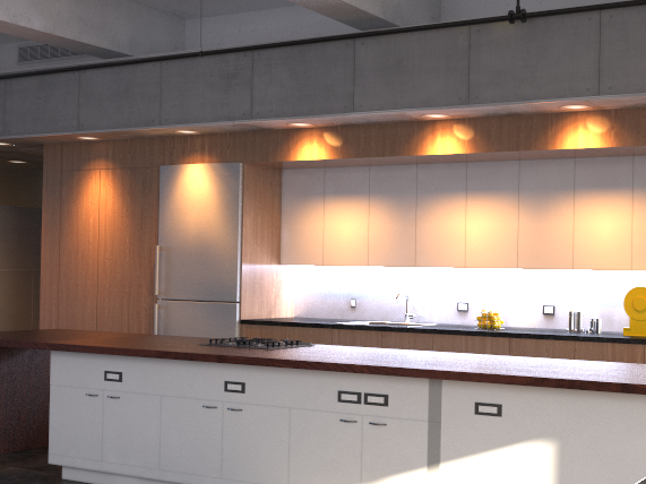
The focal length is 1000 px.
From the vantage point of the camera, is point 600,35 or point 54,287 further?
point 54,287

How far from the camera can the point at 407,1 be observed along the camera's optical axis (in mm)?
8186

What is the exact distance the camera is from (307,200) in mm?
9366

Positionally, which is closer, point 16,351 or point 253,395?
point 253,395

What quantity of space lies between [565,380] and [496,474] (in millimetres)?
706

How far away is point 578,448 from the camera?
5028 millimetres

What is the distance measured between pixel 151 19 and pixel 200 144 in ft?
4.71

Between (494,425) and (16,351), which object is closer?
(494,425)

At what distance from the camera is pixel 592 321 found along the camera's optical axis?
302 inches

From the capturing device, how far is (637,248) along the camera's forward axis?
7.54 m

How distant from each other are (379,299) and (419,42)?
259cm

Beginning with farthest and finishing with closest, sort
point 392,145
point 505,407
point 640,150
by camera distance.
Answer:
point 392,145, point 640,150, point 505,407

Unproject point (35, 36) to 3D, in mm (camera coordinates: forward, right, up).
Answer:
(9112, -2457, 1770)

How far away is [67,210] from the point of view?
10345 millimetres

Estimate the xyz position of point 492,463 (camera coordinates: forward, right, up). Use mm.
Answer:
(5308, 911, -1193)

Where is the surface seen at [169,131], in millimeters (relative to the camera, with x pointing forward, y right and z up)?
(9287, -1364, 988)

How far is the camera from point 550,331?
7711 millimetres

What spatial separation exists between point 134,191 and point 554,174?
13.5 ft

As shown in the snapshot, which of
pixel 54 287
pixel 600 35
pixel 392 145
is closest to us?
pixel 600 35

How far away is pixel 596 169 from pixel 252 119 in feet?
9.32

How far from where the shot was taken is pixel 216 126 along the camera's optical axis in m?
8.81

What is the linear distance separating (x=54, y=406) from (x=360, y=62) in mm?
3370

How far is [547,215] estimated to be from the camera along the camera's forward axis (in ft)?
26.2
